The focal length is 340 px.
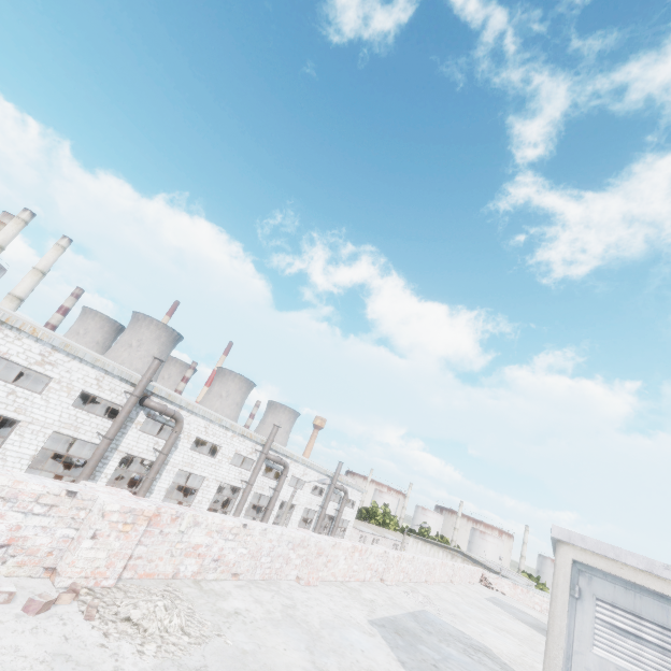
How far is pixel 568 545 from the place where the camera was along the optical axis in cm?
354

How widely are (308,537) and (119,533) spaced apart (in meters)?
4.09

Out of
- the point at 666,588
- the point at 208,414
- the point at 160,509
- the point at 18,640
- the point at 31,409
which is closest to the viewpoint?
the point at 18,640

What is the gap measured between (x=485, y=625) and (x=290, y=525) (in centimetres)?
3079

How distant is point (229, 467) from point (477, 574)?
20.1 m

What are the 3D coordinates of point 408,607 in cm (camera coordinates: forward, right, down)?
(845, 176, 665)

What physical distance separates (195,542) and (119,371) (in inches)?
807

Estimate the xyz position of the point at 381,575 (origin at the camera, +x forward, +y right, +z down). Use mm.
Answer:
(9933, 1296, 6929)

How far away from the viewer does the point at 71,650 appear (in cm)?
266

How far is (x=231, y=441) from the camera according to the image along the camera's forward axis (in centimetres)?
2959

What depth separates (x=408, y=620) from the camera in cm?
730

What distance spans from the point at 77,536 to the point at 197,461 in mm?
26103

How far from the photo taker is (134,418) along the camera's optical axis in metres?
22.8

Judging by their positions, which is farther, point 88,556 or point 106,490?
point 106,490

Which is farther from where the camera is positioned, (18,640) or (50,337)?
(50,337)

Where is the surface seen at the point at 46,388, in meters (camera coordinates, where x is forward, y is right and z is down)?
(18.86, -15.98, 3.00)

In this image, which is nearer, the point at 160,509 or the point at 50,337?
the point at 160,509

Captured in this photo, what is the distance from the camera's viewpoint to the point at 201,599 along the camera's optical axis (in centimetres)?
435

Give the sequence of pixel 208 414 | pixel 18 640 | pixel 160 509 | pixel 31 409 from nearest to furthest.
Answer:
1. pixel 18 640
2. pixel 160 509
3. pixel 31 409
4. pixel 208 414

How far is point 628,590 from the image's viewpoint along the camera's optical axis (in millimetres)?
3214

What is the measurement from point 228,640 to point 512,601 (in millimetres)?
23112

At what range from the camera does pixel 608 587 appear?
3.28 metres

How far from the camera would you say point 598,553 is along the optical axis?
337 cm
